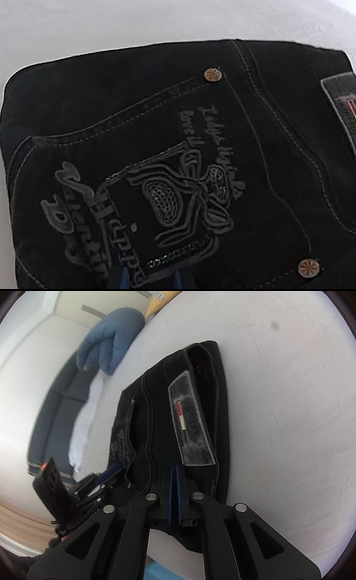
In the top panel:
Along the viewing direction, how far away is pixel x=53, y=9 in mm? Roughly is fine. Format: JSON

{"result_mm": 406}

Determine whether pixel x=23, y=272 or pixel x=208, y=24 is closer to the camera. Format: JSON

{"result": "pixel x=23, y=272"}

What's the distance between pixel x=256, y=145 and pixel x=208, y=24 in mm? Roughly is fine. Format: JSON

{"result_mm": 230}

